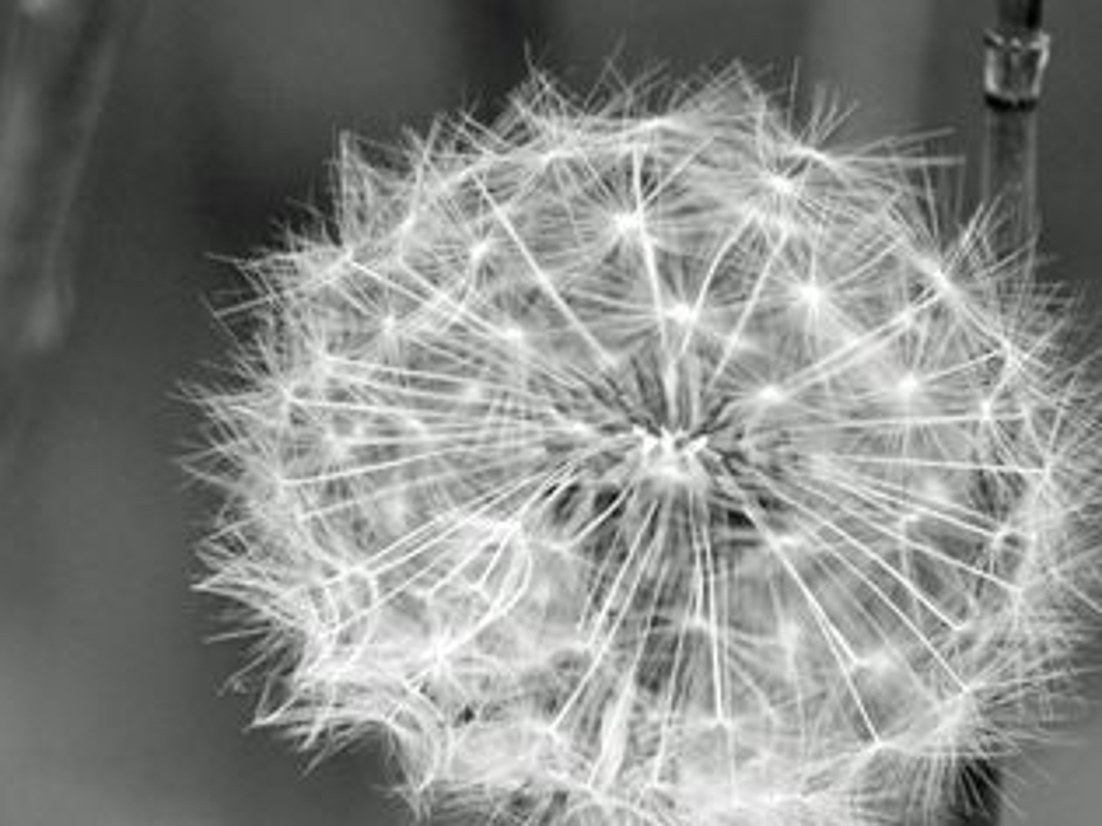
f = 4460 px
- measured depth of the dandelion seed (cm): 20.8
